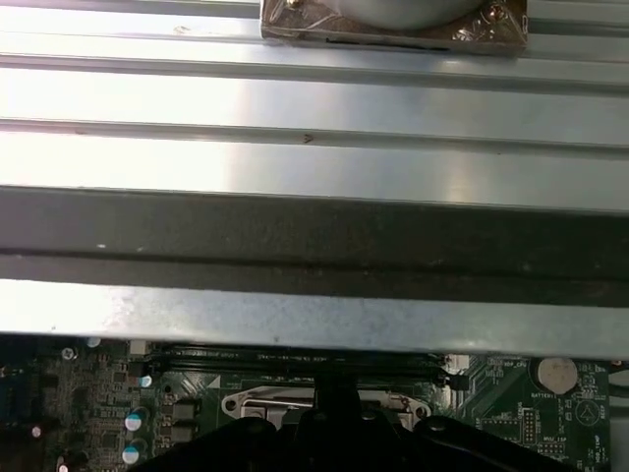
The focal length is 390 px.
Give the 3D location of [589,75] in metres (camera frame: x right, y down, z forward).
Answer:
(0.169, -0.101, 0.235)

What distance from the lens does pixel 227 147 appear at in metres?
0.231

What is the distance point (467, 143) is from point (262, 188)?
12.4cm

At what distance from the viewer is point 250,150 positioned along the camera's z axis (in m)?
0.231

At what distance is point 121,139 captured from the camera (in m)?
0.229

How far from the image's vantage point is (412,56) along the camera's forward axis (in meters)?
0.235

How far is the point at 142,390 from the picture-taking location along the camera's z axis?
19.0 cm

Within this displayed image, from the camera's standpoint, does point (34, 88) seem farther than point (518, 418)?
Yes

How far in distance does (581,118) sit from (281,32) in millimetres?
186

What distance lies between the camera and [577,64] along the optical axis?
23.6 centimetres

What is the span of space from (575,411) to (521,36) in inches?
8.20

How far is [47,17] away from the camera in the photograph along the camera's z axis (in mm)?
235

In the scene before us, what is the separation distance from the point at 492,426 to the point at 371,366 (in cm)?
6.8

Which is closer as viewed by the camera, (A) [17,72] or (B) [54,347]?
(B) [54,347]

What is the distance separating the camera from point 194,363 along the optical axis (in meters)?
0.191

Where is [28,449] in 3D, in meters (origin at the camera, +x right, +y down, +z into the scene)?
(-0.130, 0.096, 0.178)

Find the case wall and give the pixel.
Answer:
(314,237)
